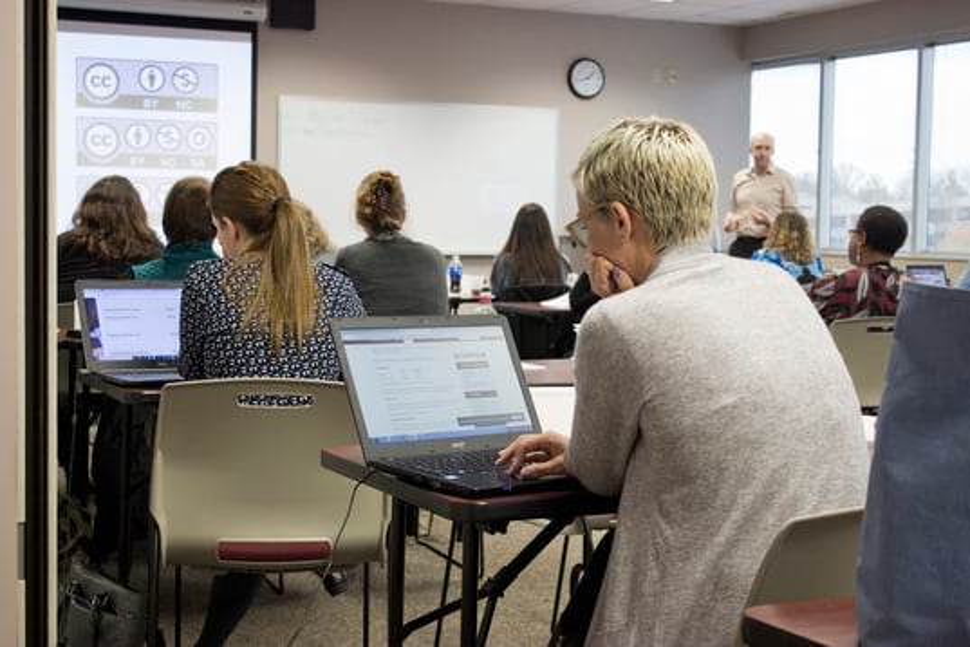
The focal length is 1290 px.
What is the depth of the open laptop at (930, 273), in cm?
685.9
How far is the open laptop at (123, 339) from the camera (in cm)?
358.8
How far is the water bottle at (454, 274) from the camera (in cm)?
755.1
